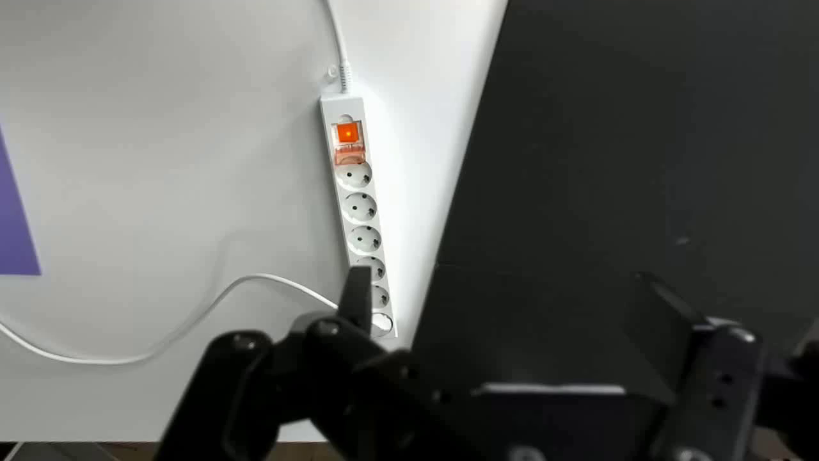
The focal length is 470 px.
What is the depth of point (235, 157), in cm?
54.8
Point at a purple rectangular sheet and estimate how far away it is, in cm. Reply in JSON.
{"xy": [18, 257], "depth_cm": 57.7}
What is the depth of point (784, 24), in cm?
53.9
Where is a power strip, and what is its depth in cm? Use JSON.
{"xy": [342, 106], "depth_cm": 50.3}
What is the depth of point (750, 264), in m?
0.686
